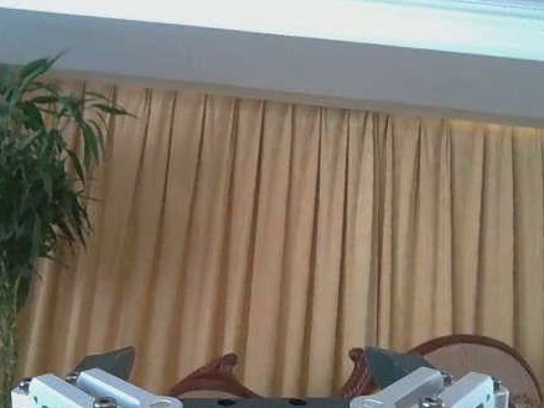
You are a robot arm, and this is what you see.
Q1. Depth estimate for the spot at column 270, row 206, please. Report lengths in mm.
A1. 2783 millimetres.

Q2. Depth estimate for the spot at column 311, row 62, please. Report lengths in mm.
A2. 2378 millimetres.

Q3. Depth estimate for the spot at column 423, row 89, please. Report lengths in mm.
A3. 2574 millimetres.

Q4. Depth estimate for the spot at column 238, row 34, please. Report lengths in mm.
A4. 2179 millimetres.

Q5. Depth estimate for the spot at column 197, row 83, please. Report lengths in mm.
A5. 2757 millimetres.

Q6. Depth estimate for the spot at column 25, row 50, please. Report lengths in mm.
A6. 2402 millimetres.

